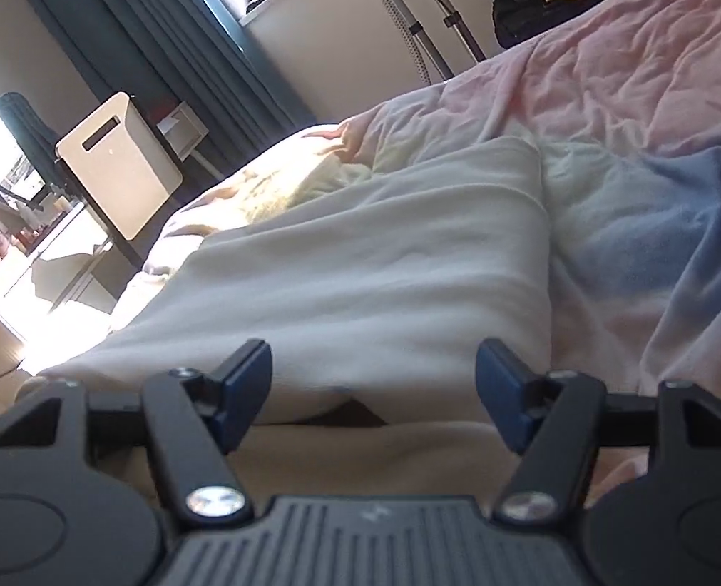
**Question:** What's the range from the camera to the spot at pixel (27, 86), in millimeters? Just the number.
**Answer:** 1623

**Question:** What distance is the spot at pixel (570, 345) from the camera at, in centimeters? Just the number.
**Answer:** 24.7

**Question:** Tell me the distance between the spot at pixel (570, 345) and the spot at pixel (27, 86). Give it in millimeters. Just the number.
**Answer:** 2090

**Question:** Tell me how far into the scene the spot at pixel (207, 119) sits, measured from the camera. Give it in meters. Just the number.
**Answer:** 1.898

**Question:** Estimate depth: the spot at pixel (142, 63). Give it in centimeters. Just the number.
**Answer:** 179.1

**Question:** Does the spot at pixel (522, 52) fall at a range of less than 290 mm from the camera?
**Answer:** no

